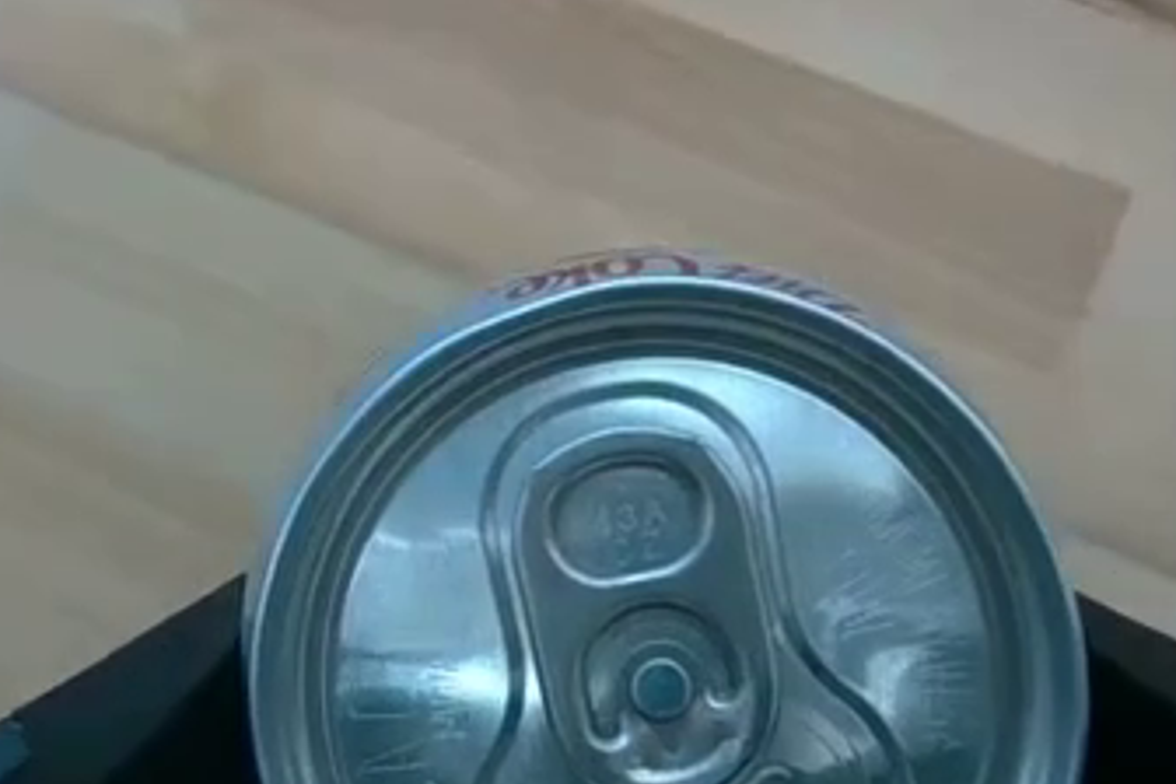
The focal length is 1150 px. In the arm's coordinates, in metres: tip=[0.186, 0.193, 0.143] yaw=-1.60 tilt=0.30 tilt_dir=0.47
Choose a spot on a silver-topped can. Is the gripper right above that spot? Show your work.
Silver-topped can: pixel (670, 656)
Spot straight below the gripper: (654, 638)
Offset right in the image ~ 0.002 m
Offset up in the image ~ 0.004 m
Image right, in the arm's axes = (cos(yaw), sin(yaw)) = (cos(-1.60), sin(-1.60)) = (-0.029, -1.000)
Image up, in the arm's axes = (-sin(yaw), cos(yaw)) = (1.000, -0.029)
Move = offset right * image right + offset up * image up = 0.002 * (-0.029, -1.000) + 0.004 * (1.000, -0.029) = (0.004, -0.002) m
New position = tip + move = (0.186, 0.193) + (0.004, -0.002) = (0.190, 0.191) m
Length of the move = sqrt(0.004**2 + (-0.002)**2) = 0.004 m
Lined up (within 0.02 m)? 0.004 < 0.02, so yes
